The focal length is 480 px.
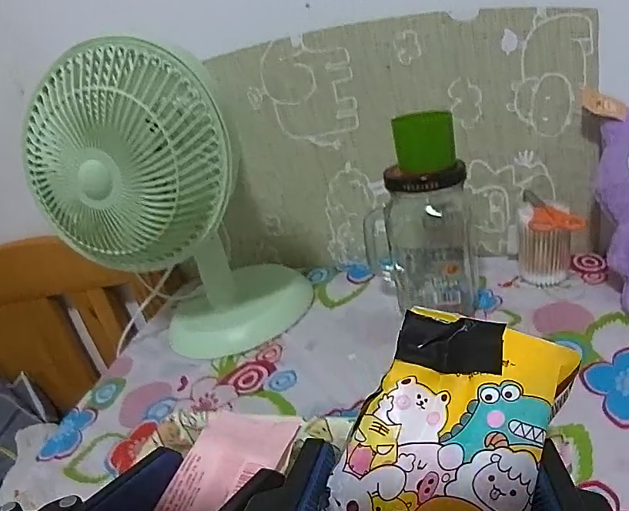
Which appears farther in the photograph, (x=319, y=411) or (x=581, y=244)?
(x=581, y=244)

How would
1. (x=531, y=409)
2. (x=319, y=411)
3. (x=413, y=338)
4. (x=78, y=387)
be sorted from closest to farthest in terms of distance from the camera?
(x=531, y=409), (x=413, y=338), (x=319, y=411), (x=78, y=387)

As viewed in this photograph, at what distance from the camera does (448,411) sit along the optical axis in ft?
0.342

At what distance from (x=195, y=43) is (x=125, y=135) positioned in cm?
25.0

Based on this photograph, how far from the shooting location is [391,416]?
0.109 meters

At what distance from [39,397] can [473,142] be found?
3.137ft

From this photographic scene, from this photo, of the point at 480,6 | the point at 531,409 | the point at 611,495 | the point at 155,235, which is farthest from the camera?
the point at 480,6

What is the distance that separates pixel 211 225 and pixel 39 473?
28.7 cm

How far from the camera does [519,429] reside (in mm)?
93

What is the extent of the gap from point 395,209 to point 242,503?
0.334 meters

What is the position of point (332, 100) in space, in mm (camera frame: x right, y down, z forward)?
(13, -174, 515)

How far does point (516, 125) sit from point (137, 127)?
368 mm

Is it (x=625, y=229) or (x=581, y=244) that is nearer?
(x=625, y=229)

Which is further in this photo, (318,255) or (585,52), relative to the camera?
(318,255)

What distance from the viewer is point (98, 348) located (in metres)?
0.771

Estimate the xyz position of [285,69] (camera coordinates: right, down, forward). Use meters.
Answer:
(-0.042, -0.212, 0.515)

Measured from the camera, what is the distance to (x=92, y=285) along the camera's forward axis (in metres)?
0.701

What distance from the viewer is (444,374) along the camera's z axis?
0.112 meters

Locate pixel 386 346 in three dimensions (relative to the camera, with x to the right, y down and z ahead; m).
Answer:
(0.064, 0.081, 0.411)

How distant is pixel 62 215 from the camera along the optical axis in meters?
0.407

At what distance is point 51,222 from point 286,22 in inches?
12.56

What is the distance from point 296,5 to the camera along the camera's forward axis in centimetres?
47.9

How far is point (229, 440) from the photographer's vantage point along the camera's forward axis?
0.518 ft
